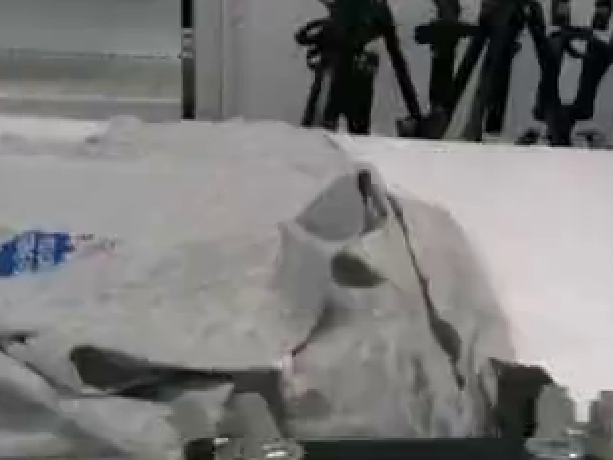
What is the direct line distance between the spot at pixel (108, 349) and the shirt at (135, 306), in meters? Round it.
0.04m
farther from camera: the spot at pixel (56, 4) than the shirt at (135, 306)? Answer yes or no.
Yes
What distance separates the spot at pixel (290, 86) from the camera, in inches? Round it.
58in
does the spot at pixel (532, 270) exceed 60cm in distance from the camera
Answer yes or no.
No
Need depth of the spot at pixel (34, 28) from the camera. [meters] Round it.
1.27m
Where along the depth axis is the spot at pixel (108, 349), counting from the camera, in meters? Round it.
0.23m
